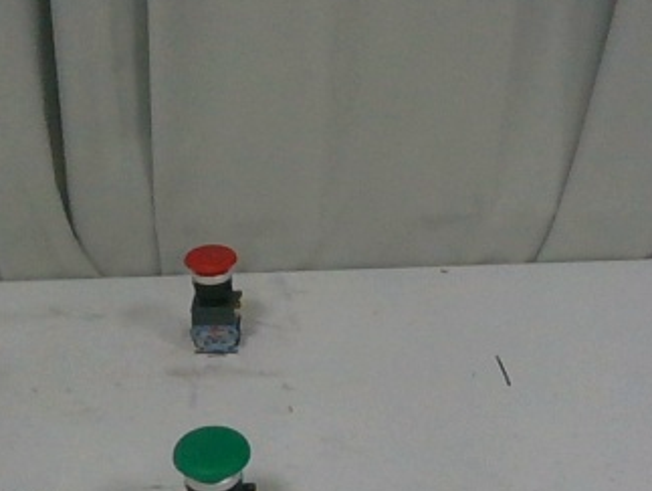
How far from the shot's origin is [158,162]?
642 mm

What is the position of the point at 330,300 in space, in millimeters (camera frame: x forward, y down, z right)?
(678, 47, 3)

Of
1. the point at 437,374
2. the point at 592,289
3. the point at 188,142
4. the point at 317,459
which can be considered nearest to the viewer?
the point at 317,459

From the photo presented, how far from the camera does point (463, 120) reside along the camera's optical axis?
65.0 centimetres

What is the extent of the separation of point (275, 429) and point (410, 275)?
242 mm

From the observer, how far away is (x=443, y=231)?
2.329ft

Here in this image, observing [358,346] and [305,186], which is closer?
[358,346]

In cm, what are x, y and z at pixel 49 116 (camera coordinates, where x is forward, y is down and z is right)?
(62.2, -10.0, -21.5)

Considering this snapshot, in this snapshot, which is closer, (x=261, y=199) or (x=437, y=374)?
(x=437, y=374)

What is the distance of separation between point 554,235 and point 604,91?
13.7 cm

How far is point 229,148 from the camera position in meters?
0.644

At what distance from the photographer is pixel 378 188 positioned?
0.680 meters

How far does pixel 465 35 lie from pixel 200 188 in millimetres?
236

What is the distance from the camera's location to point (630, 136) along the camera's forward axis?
2.170 ft

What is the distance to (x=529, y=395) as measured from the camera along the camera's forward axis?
1.853 feet

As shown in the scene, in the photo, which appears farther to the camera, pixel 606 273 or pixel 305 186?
pixel 606 273

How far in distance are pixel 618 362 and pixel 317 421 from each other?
0.234 metres

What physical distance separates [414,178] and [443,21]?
5.10 inches

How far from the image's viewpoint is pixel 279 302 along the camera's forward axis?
2.220 ft

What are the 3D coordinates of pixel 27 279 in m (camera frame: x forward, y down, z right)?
(0.705, 0.031, -0.268)

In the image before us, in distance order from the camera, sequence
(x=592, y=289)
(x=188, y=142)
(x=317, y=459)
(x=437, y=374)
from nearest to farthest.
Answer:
(x=317, y=459)
(x=437, y=374)
(x=188, y=142)
(x=592, y=289)

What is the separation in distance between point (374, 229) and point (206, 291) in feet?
0.598

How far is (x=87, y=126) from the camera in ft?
2.032
